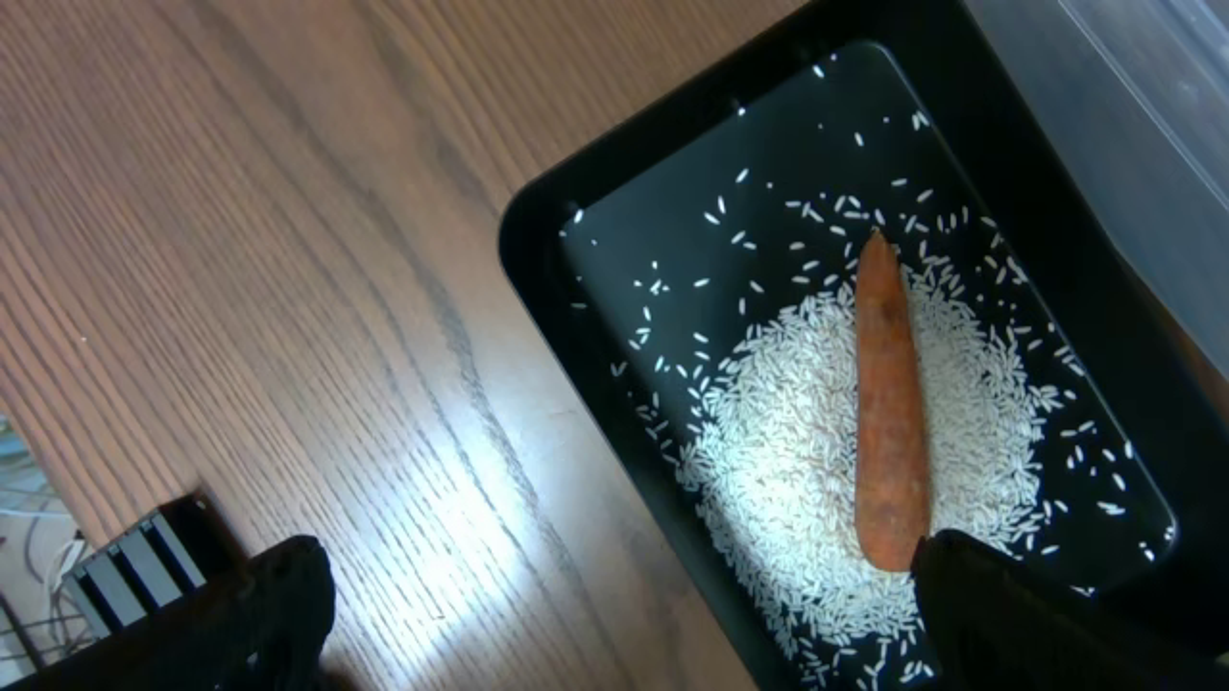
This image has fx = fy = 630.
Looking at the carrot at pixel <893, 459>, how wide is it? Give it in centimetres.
2.3 centimetres
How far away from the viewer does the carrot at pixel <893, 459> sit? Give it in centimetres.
23.3 centimetres
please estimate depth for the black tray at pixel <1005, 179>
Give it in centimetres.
23.8 centimetres
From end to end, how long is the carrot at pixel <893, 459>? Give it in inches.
4.9 inches
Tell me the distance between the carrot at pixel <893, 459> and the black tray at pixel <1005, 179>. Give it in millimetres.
116 millimetres
